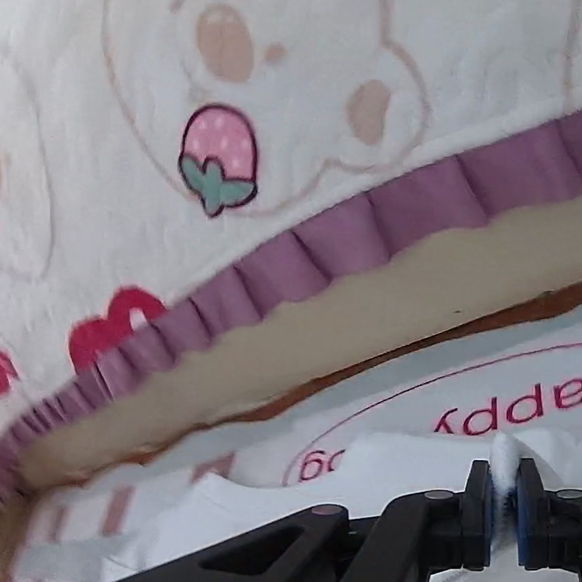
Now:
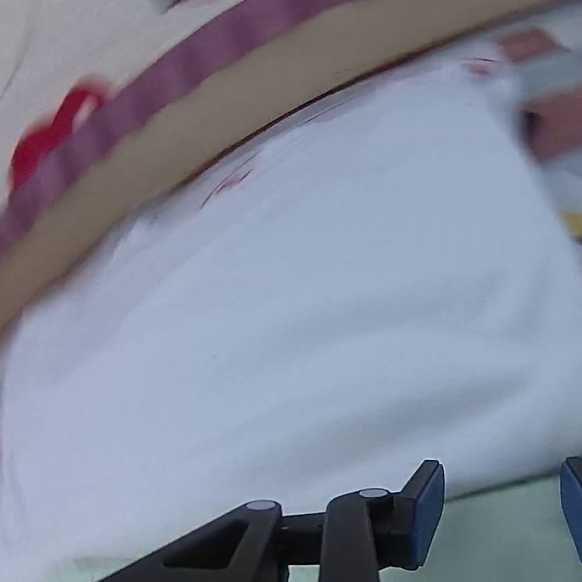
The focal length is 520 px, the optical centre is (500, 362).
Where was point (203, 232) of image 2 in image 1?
hidden
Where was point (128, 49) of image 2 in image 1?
[176, 258]
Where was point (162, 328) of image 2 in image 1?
out of view
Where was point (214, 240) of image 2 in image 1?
out of view
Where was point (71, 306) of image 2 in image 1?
[152, 525]
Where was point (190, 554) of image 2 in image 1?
on the gripper
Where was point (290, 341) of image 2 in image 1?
out of view
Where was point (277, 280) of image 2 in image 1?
out of view
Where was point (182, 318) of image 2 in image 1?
out of view
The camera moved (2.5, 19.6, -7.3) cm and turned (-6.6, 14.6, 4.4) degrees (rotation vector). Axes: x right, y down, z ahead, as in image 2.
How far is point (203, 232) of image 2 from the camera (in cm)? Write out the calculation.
Same point in image 1: hidden, so can't triangulate
Depth ≈ 32.8 cm
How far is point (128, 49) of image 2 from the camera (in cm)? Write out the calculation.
Same point in image 1: (176, 258)
Lens distortion: too large to triangulate
Depth ≈ 30.9 cm
